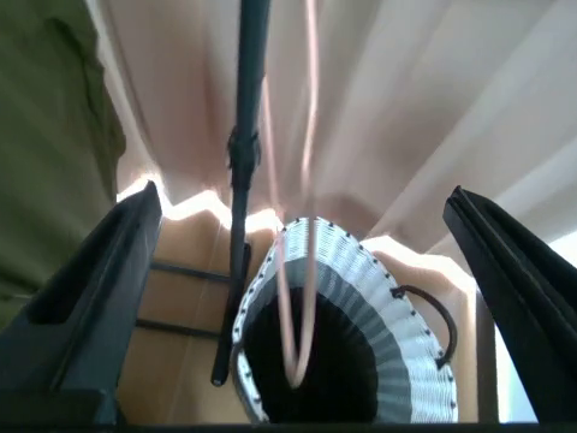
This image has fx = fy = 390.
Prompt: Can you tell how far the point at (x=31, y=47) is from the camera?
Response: 40.6 centimeters.

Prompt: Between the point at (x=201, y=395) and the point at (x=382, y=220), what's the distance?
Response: 67.3 centimeters.

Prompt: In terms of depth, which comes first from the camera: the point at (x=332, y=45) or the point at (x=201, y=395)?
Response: The point at (x=332, y=45).

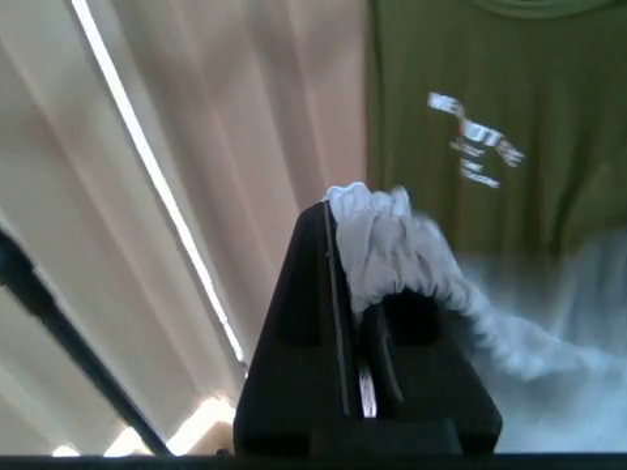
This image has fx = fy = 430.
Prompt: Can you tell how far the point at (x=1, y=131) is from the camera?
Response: 53.6 centimeters.

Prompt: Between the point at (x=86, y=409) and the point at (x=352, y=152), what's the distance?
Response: 80.6 centimeters.

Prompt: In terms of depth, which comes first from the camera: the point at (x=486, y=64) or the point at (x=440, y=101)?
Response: The point at (x=486, y=64).

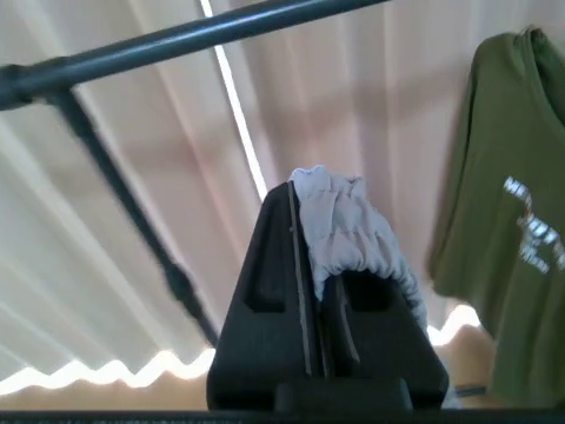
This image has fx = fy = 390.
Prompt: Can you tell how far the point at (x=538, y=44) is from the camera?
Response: 42.0 centimeters.

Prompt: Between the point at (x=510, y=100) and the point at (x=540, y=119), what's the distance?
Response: 4.6 centimeters.

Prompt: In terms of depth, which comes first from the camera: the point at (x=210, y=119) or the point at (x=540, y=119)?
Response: The point at (x=540, y=119).

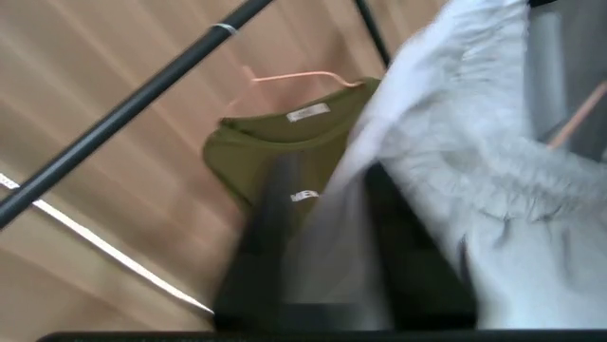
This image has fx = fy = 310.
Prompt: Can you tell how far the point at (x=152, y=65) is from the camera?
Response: 57.6 centimeters.

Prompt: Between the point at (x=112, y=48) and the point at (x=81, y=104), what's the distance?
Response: 11.3 centimeters.

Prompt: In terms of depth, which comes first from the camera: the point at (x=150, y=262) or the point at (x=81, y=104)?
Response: The point at (x=81, y=104).

